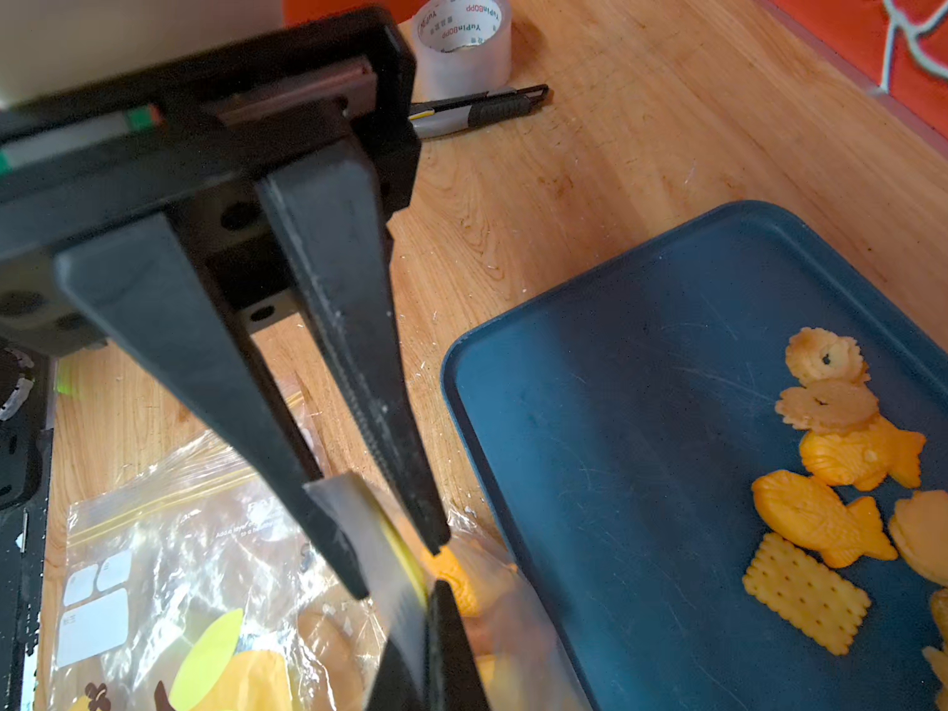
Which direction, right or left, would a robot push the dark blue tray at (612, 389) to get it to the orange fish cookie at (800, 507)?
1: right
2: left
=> 1: right
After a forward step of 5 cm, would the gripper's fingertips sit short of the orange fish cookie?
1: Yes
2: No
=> 1: Yes
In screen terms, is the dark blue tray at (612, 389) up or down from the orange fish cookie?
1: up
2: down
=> 1: up
